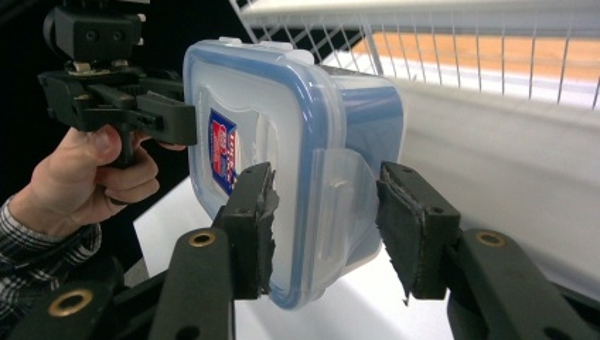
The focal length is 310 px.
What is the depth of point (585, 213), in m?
0.225
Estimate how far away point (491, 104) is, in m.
0.329
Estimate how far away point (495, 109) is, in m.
0.321
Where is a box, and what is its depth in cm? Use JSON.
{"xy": [299, 116], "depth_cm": 8.8}
